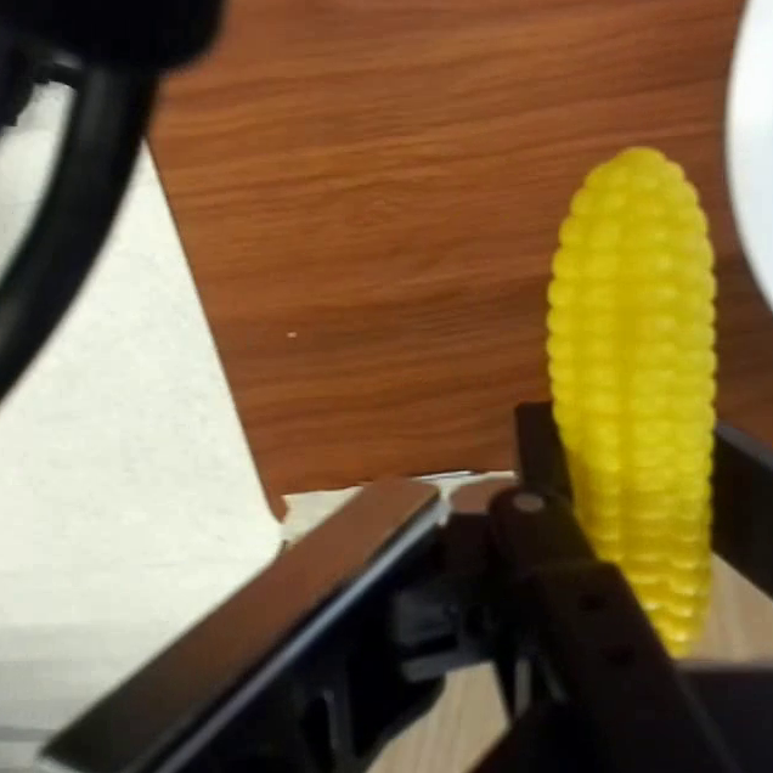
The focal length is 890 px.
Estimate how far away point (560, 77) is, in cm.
30.3
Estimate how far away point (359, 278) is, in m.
0.349
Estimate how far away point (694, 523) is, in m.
0.152
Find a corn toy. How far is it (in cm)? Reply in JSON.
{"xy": [630, 298], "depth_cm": 14.8}
